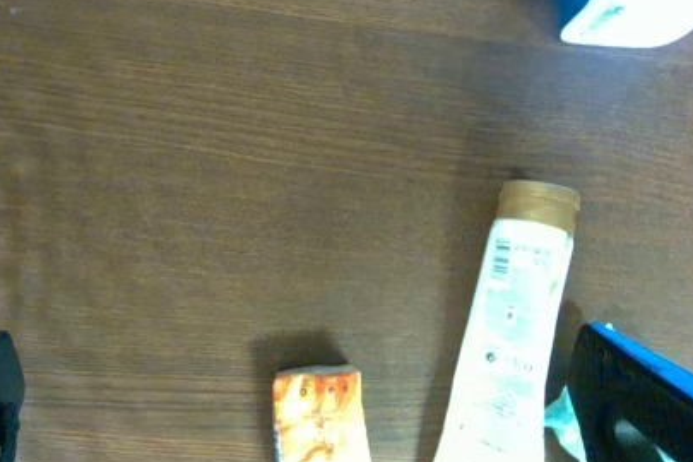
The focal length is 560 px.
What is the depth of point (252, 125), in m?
0.375
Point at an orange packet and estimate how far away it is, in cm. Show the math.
Pixel: (319, 416)
Endpoints: (272, 421), (363, 417)
Size in pixels = √((363 - 272)² + (421 - 417)²) = 91 px
True size ≈ 5.4 cm
Depth = focal length × true size / size in pixels = 560 × 5.4 / 91 = 33.2 cm
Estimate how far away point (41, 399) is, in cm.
33.8
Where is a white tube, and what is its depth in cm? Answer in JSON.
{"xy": [515, 317], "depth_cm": 34.0}
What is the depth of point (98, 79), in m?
0.369
